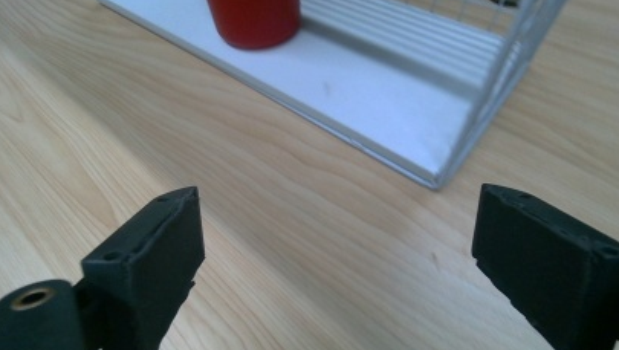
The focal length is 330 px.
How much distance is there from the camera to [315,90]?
23.9 centimetres

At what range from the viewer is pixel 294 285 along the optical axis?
0.573 feet

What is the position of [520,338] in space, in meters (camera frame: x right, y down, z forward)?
(0.100, 0.078, 0.156)

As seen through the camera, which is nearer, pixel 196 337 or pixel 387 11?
pixel 196 337

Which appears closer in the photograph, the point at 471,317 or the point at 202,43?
the point at 471,317

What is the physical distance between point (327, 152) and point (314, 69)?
0.232ft

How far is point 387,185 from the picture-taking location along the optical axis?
208mm

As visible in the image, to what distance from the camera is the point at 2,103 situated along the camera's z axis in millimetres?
268

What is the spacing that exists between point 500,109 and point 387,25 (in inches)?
4.54

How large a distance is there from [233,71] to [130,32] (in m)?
0.135

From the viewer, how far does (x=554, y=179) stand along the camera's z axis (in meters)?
0.206

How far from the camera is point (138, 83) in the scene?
0.275 m

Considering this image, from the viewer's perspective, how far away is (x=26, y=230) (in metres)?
0.199

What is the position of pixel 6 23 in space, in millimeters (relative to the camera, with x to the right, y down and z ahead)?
(-310, -155, 339)

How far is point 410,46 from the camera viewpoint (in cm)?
26.4

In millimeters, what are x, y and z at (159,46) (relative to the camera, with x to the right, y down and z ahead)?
(-137, -118, 303)

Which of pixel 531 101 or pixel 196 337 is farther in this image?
pixel 531 101

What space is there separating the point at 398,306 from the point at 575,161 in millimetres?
155

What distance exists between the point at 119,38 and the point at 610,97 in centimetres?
41.5

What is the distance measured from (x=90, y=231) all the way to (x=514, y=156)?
27.0 centimetres

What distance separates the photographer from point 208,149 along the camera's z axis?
23.1cm
